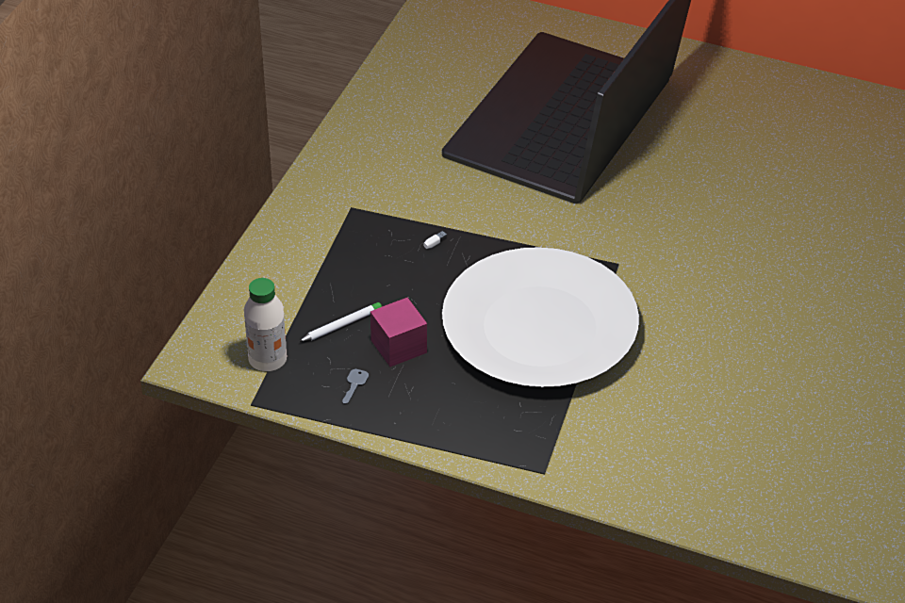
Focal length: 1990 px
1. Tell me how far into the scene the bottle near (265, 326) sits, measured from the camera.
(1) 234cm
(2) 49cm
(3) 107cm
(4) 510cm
1
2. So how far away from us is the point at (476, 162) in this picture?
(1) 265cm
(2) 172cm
1
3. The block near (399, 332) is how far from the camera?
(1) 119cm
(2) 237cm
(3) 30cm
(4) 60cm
2
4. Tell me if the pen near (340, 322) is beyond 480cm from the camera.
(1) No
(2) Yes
1
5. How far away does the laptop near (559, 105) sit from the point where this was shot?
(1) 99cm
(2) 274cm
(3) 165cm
2
